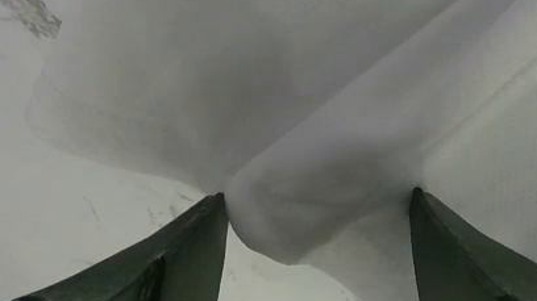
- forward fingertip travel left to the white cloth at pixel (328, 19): 2.7 cm.
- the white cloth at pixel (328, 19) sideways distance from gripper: 0.3 cm to the right.
